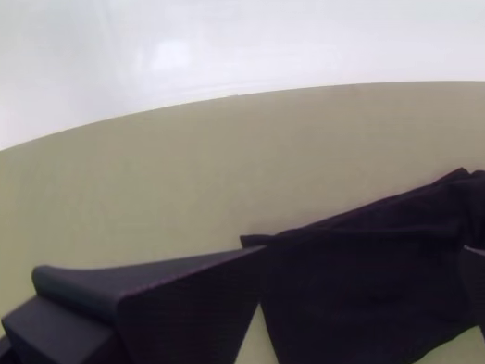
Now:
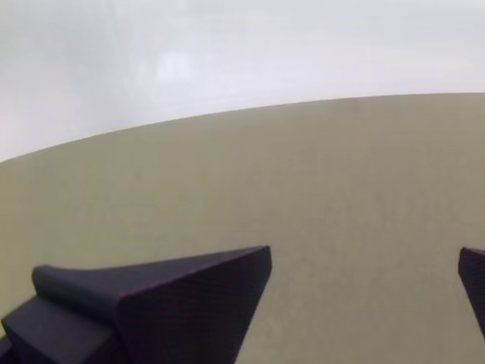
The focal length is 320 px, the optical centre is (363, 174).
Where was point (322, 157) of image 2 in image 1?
[317, 148]
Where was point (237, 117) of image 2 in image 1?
[229, 105]
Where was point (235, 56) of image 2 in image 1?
[228, 43]
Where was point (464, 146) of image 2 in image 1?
[465, 137]
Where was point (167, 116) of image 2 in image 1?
[159, 105]
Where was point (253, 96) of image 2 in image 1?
[247, 84]
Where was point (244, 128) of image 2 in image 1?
[237, 117]
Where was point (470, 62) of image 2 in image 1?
[471, 51]
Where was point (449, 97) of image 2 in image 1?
[450, 86]
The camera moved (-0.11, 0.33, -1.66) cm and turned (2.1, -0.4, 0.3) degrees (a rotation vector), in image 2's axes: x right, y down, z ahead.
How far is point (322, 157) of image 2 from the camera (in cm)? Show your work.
Match in image 1: (317, 148)
Lens distortion: small
With the camera's turn undone = (317, 148) rotated by (-2.1, 0.4, -0.3) degrees = (319, 160)
Parallax in x = 319 − 322 = -3 px, too small to triangulate
Depth by eye ≈ 39.9 cm
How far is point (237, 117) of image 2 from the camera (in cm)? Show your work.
Match in image 1: (229, 105)
Lens distortion: too large to triangulate
Depth by eye ≈ 38.0 cm
